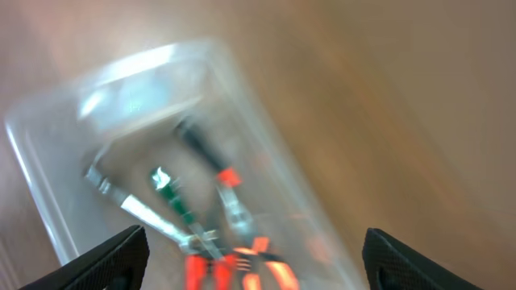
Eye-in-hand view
30cm forward along the gripper axis — would that still leave it short of the green screwdriver?
a) Yes
b) No
b
60cm forward along the gripper axis — would that still leave it short of the container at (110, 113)?
a) Yes
b) No
b
For the next grasp on the container, shift left or shift right?
a) left
b) right
a
How far do the fingertips need to slide left or right to match up with the green screwdriver?
a) right by 10.6cm
b) left by 10.6cm
b
